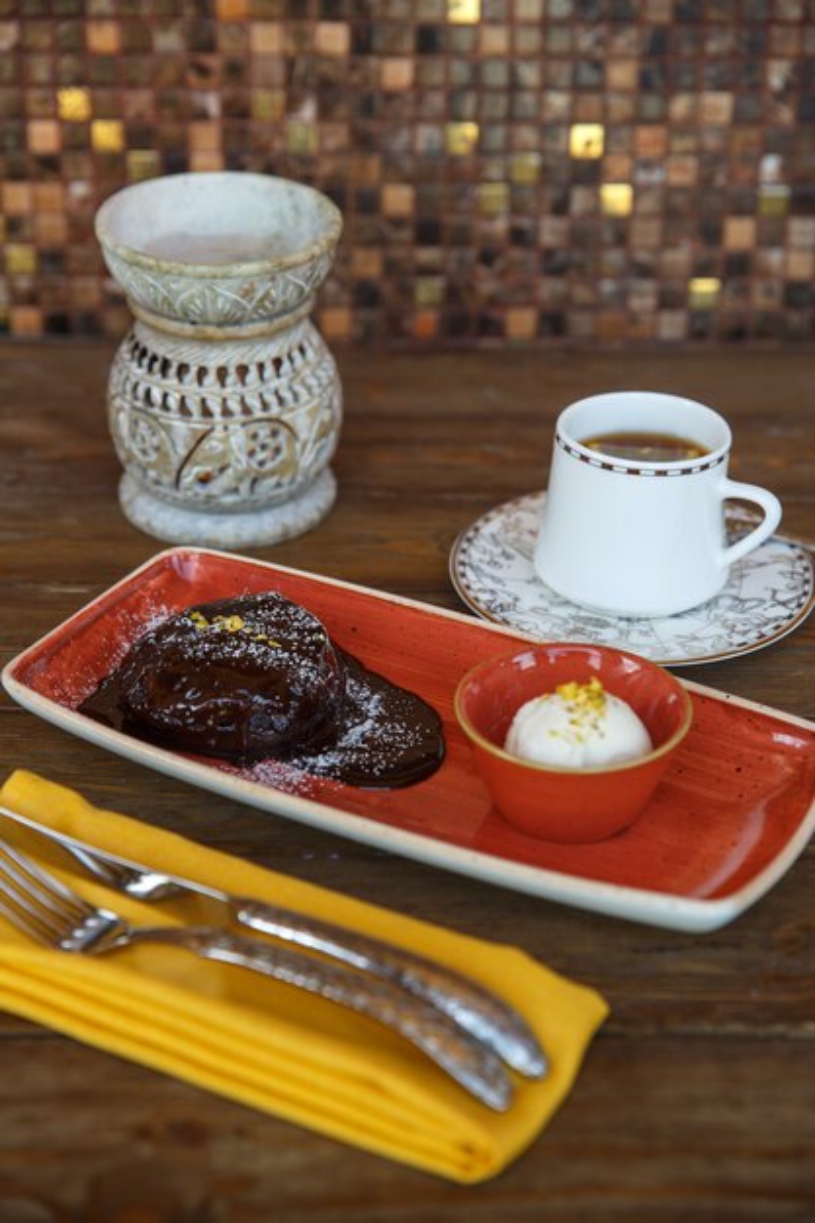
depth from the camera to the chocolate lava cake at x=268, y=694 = 68.1cm.
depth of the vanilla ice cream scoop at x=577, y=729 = 64.3cm.
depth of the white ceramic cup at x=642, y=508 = 73.5cm.
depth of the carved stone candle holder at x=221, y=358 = 79.0cm.
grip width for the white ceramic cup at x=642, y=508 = 7.1cm.
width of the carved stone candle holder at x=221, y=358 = 7.1cm.
